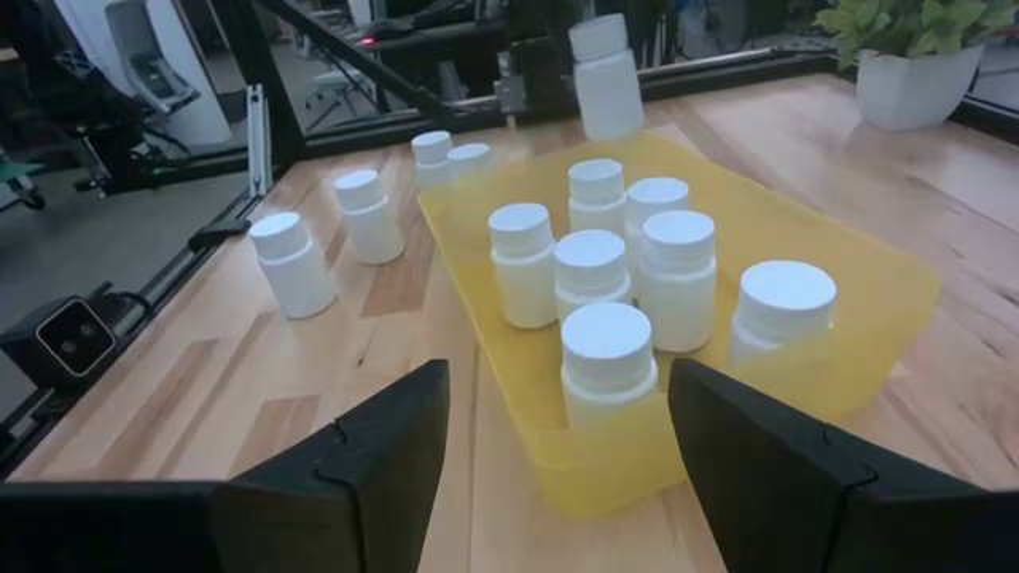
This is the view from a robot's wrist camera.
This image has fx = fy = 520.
Give the position of the bottle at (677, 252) in the camera frame (x right, y up, z forward), in centimetres.
Answer: (8.1, 1.8, 25.4)
